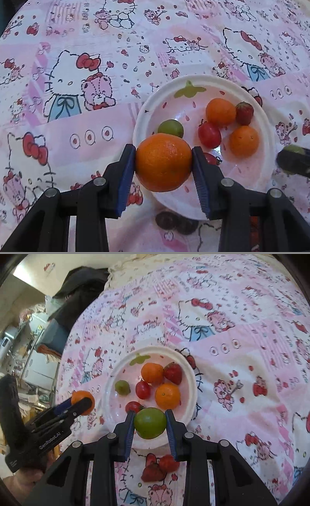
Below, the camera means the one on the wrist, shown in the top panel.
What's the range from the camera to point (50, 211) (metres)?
0.058 metres
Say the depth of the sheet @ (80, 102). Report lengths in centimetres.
20.3 centimetres
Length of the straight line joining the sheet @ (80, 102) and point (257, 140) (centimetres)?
23.9 centimetres
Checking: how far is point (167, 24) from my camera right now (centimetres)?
28.8 centimetres
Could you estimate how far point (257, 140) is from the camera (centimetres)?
19.2 centimetres
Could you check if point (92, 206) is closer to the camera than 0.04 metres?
no
